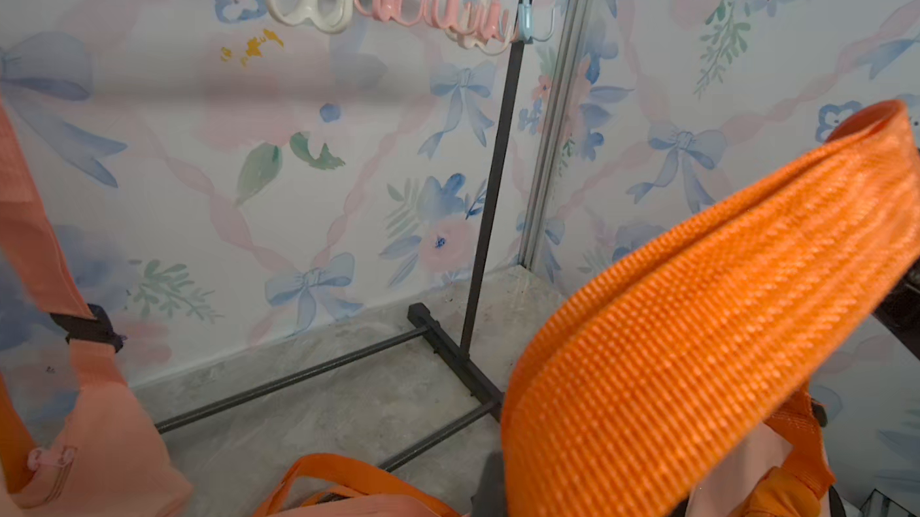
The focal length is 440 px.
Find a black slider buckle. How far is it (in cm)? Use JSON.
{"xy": [94, 330], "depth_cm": 39.2}
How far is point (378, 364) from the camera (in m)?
0.68
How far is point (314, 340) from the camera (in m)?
0.70
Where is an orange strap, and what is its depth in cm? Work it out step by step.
Position in the image: (826, 253)
Opposite edges: (509, 510), (910, 127)
Span in pixels = √((910 − 509)² + (510 − 127)²) = 555 px
Real span ≈ 9.7 cm
Depth = focal length × real span ÷ span in pixels = 440 × 9.7 ÷ 555 = 7.7 cm
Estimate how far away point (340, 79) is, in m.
0.63
